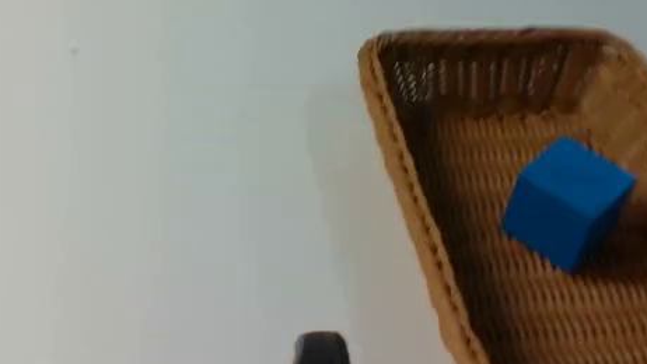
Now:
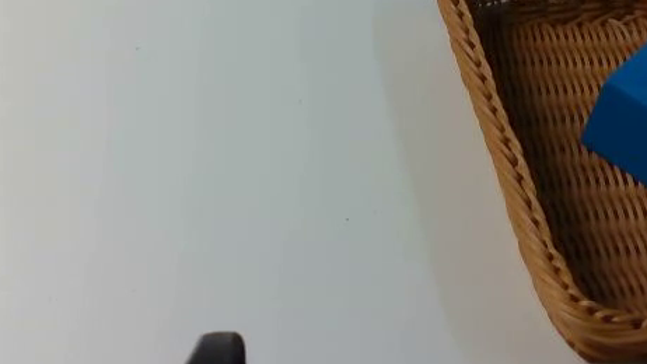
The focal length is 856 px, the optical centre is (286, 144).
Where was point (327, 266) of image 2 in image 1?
[257, 353]
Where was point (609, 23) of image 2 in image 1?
[528, 117]
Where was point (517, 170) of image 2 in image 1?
[437, 256]
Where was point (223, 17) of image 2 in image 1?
[162, 110]
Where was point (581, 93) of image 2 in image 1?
[502, 182]
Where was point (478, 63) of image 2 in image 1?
[401, 155]
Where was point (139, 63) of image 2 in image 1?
[77, 154]
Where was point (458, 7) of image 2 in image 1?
[383, 103]
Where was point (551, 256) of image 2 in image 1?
[468, 340]
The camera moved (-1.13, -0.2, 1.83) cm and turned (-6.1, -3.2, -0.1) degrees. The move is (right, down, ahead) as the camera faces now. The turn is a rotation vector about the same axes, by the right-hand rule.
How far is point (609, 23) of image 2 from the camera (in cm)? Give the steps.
Match in image 1: (528, 117)
Lens distortion: small
With the camera's turn undone = (528, 117) rotated by (6.1, 3.2, 0.1) degrees = (583, 24)
Shift in x = 583 - 609 = -26 px
Pixels from centre = 583 - 286 = 297 px
Depth = (focal length * move right - pixels from centre * move ahead) / shift = (856 * (-1.13) - 297 * 1.83) / (-26) = (-967.28 - 543.51) / (-26) = -1510.79 / (-26) = 58.1 cm
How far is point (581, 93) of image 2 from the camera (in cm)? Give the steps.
Match in image 1: (502, 182)
Lens distortion: small
With the camera's turn undone = (502, 182) rotated by (6.1, 3.2, 0.1) degrees = (554, 91)
Shift in x = 554 - 581 = -27 px
Pixels from centre = 554 - 286 = 268 px
Depth = (focal length * move right - pixels from centre * move ahead) / shift = (856 * (-1.13) - 268 * 1.83) / (-27) = (-967.28 - 490.44) / (-27) = -1457.72 / (-27) = 54.0 cm
